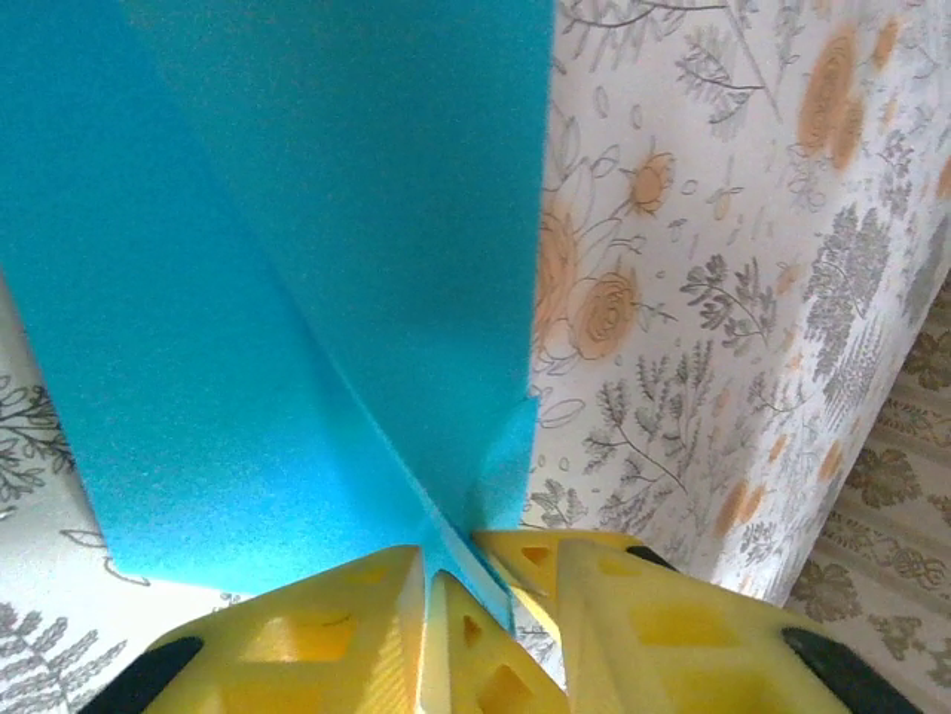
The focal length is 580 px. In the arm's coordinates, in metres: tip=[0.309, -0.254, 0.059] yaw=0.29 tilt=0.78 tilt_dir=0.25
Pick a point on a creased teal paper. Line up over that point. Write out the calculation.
Creased teal paper: pixel (229, 237)
Spot straight below the gripper: (352, 464)
Gap right in the image ≈ -0.014 m
Gap up in the image ≈ 0.051 m
Image right, in the arm's axes = (cos(yaw), sin(yaw)) = (cos(0.29), sin(0.29)) = (0.958, 0.286)
Image up, in the arm's axes = (-sin(yaw), cos(yaw)) = (-0.286, 0.958)
Move = gap right × image right + gap up × image up = -0.014 × (0.958, 0.286) + 0.051 × (-0.286, 0.958) = (-0.028, 0.045) m
Goal = tip + move = (0.309, -0.254) + (-0.028, 0.045) = (0.281, -0.209) m
Distance to move = √((-0.028)² + 0.045²) = 0.053 m
Lined up before moving (within 0.02 m)? 0.053 ≥ 0.02, so no
